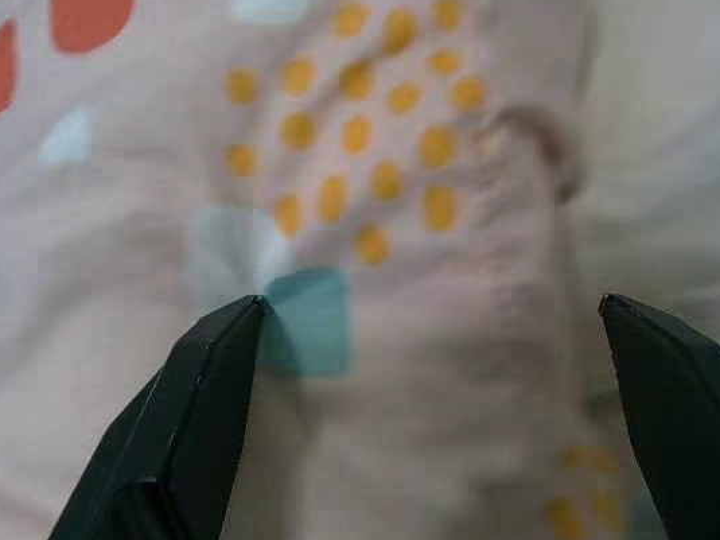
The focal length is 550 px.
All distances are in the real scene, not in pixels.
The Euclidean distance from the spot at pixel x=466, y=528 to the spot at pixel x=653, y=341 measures 5 centimeters.
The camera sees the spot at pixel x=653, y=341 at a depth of 9 centimeters.
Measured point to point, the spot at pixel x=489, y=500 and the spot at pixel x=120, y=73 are 12 centimeters apart.
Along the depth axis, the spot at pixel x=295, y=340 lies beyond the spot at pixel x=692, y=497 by 3 centimeters.
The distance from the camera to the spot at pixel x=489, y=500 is 10 centimeters.
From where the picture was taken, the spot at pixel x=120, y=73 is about 12 centimeters away.
